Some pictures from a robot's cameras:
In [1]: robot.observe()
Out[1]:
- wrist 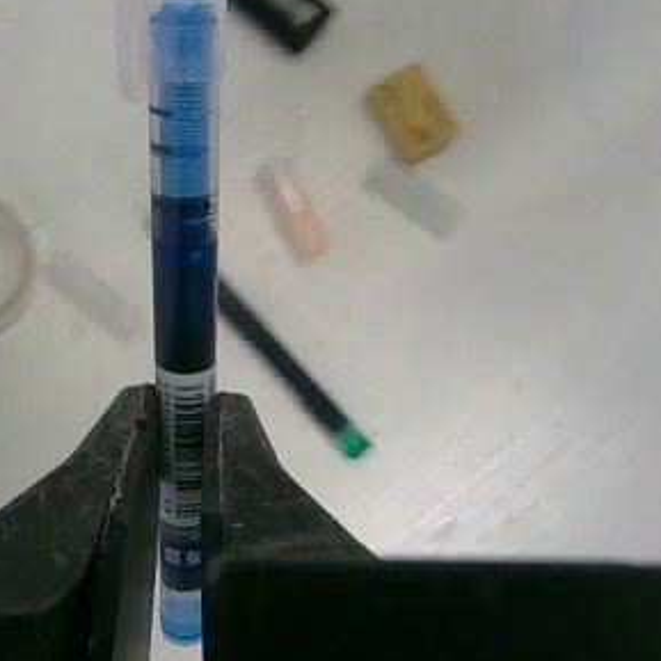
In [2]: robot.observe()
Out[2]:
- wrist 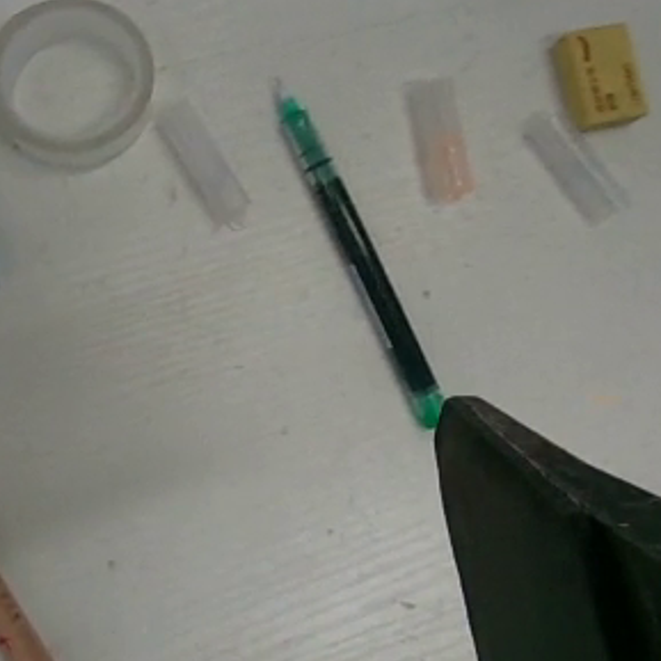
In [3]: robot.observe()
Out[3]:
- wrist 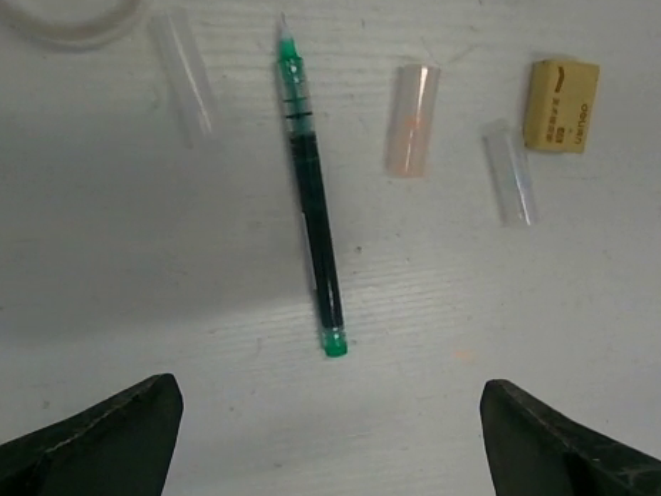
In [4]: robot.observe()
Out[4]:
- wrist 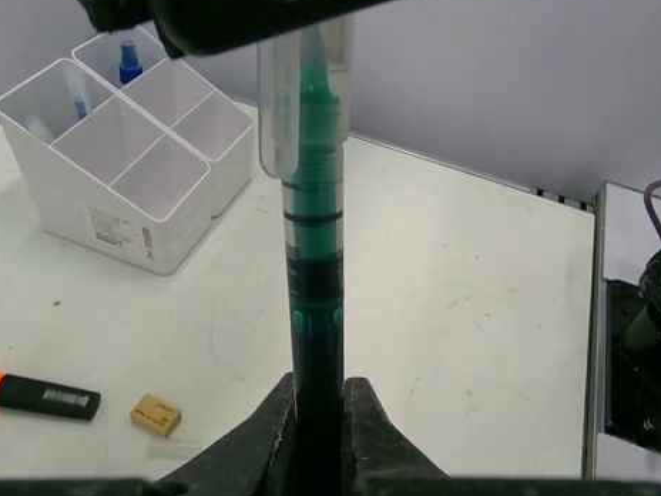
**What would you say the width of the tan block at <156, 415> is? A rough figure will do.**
I'd say 3 cm.

